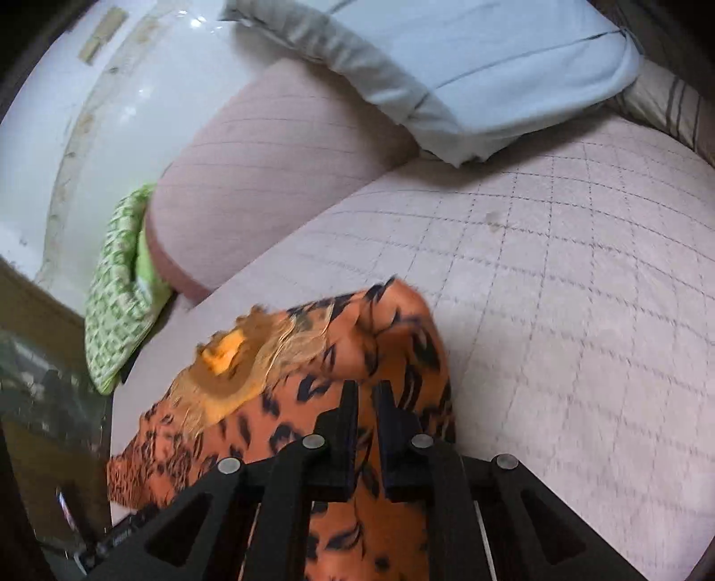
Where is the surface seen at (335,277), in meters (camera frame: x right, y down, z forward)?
(-0.027, -0.037, 0.294)

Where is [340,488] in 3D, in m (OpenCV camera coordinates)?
(-0.006, 0.050, 0.066)

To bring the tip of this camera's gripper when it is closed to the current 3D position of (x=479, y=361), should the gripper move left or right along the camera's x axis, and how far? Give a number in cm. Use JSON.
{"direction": "right", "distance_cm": 8.0}

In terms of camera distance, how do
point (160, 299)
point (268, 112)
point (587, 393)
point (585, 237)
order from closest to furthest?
point (587, 393) < point (585, 237) < point (268, 112) < point (160, 299)

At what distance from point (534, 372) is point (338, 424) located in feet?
0.43

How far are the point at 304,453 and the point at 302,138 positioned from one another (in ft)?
1.11

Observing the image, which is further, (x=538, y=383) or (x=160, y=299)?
(x=160, y=299)

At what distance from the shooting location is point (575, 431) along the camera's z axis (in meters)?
0.11

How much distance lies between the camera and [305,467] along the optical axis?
6.8 cm

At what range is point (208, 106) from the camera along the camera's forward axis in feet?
1.37

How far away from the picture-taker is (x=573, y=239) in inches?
6.35

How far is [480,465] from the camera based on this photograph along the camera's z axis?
0.227 ft

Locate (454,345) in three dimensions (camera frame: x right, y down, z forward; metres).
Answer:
(0.067, 0.024, 0.187)

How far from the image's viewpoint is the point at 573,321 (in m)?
0.14

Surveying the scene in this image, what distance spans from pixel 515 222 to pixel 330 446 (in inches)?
8.72

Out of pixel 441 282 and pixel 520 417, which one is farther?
pixel 441 282

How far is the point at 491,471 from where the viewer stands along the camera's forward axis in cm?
6.4

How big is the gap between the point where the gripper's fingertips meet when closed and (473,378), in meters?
0.08

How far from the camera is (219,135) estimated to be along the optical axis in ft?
1.00

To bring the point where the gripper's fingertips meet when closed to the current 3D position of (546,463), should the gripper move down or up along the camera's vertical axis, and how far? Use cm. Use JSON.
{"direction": "down", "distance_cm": 5.4}

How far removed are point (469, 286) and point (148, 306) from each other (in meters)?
0.53

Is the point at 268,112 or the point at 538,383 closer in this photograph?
the point at 538,383

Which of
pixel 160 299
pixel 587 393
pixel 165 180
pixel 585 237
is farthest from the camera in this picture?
pixel 160 299

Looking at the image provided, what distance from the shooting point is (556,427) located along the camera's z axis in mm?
123

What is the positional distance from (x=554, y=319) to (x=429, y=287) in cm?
10.5

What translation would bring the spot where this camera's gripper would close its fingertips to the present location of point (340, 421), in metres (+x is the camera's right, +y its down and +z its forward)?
(-0.008, 0.003, -0.037)
